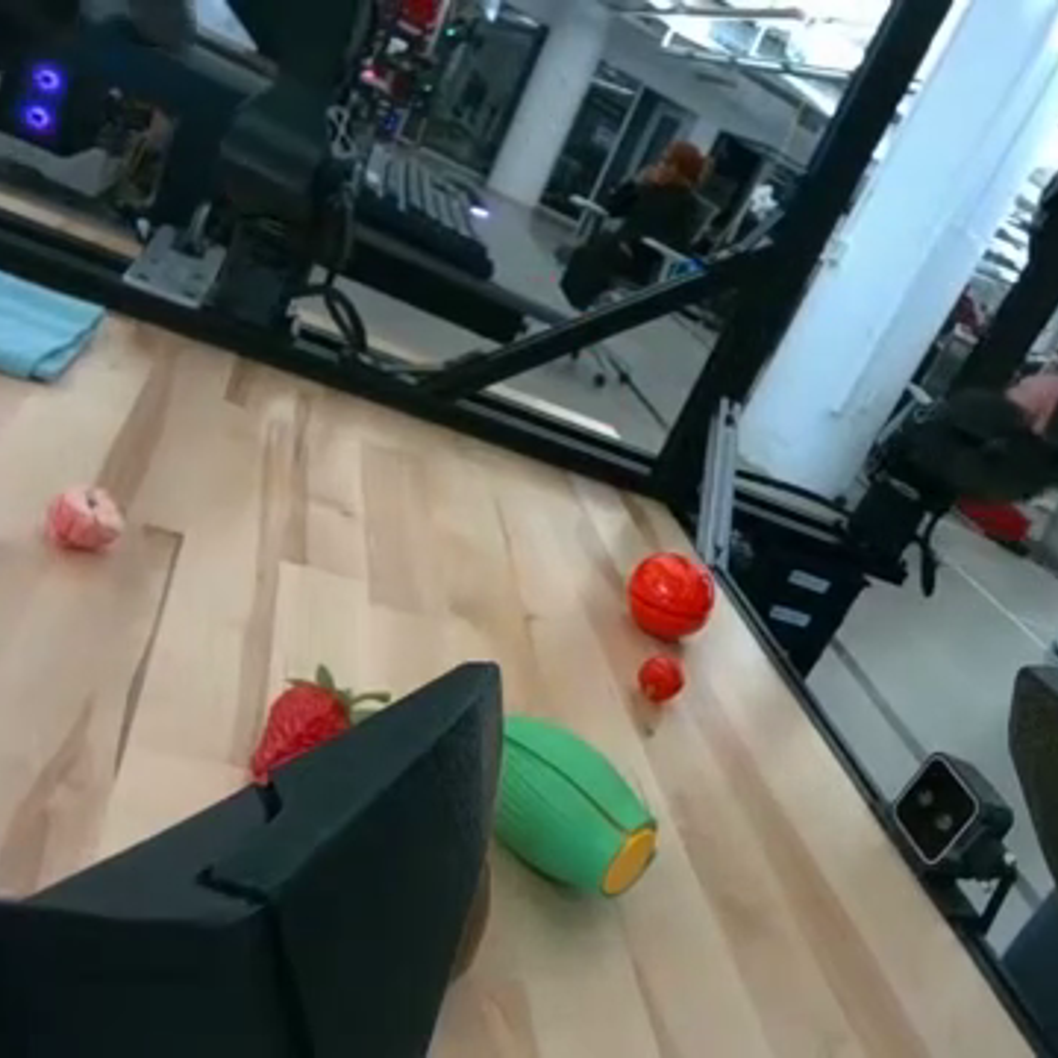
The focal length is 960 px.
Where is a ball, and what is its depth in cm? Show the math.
Position in the image: (671, 586)
Edge pixels: (673, 553), (673, 639)
Apparent size = 639 - 553 = 86 px
Actual size ≈ 5.4 cm
Depth = focal length · actual size / apparent size = 960 · 5.4 / 86 = 60.3 cm
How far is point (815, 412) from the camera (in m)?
3.89
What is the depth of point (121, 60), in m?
0.88
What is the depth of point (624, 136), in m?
4.06
